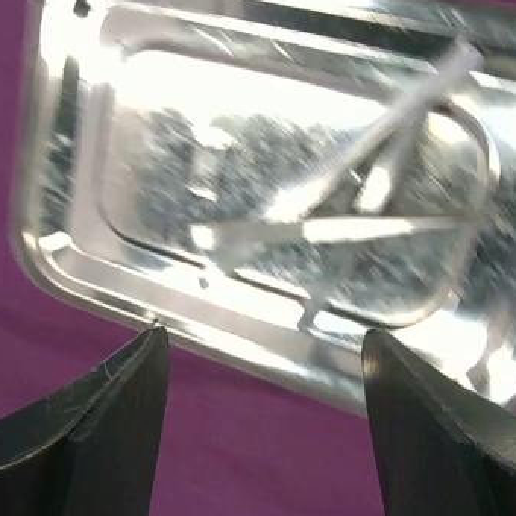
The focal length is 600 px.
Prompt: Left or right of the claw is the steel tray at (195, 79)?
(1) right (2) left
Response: (2)

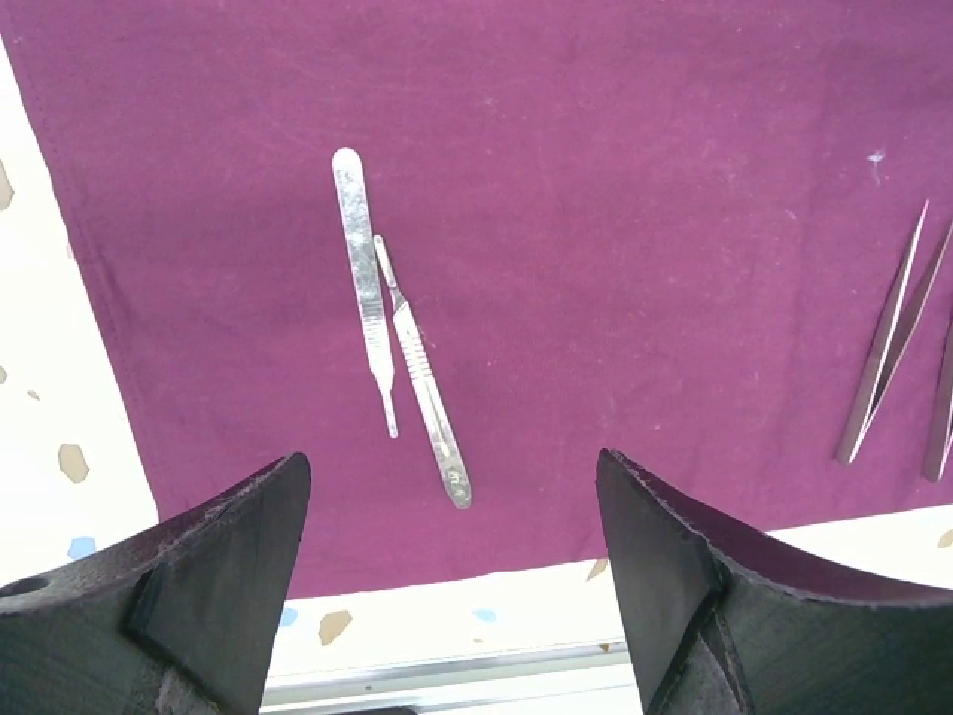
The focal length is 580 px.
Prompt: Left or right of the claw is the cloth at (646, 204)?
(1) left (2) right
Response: (2)

